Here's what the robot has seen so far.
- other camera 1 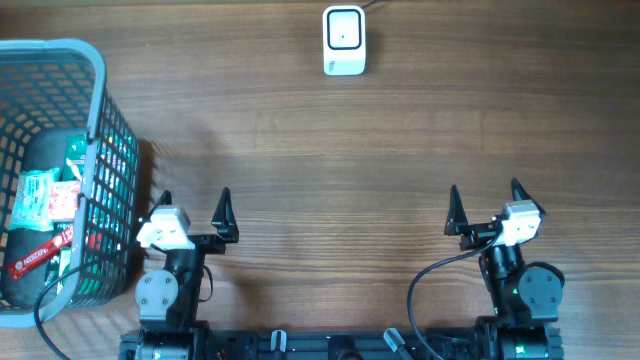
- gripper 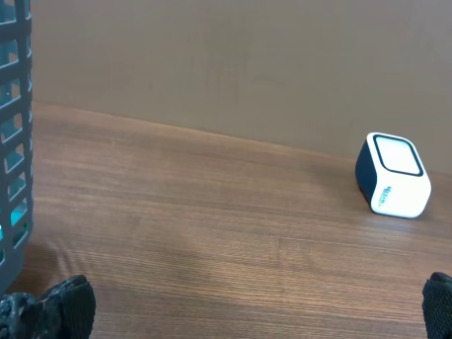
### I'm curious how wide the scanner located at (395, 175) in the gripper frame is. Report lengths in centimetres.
11.8 cm

